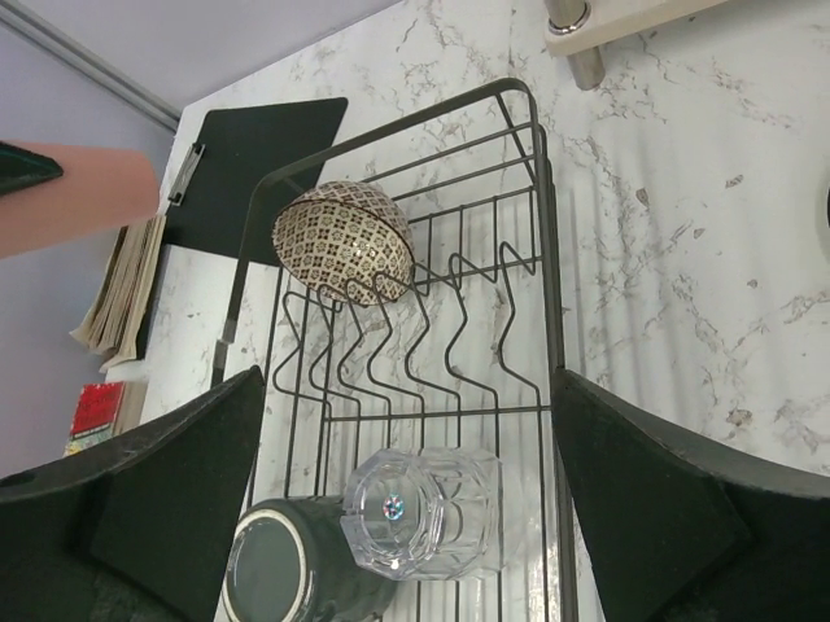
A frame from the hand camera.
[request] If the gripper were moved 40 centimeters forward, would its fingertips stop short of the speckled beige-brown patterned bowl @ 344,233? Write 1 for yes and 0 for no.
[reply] 0
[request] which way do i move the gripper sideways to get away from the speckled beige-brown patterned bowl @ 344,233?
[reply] Right.
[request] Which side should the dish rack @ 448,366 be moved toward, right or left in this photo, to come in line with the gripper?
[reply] Left.
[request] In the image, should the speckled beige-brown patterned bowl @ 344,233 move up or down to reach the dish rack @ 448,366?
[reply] Down.
